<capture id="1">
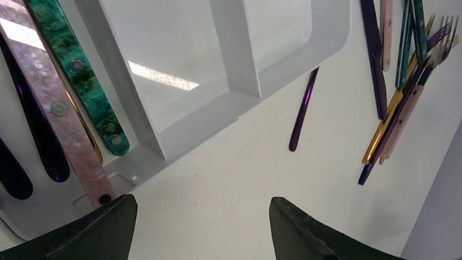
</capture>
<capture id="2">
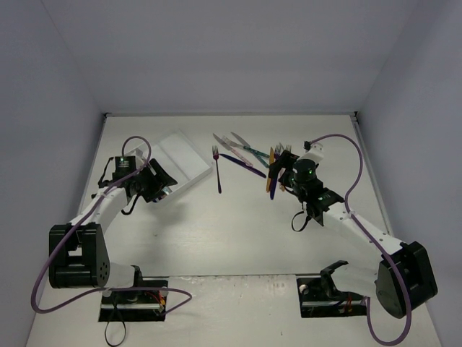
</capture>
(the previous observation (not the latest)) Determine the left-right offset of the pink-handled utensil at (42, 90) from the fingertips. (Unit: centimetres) left by 6.3
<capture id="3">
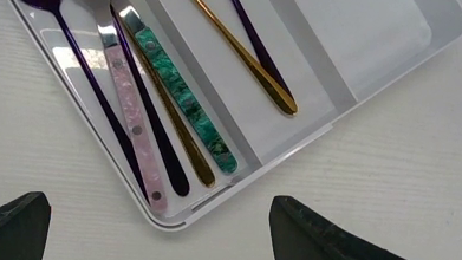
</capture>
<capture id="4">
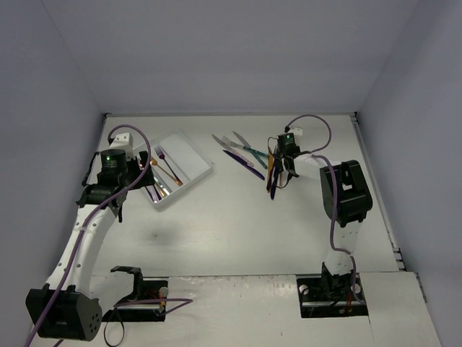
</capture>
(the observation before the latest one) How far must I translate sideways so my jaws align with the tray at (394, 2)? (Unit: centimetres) right by 17.1
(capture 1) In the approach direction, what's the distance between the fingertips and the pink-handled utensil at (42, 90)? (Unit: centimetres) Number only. 1.9
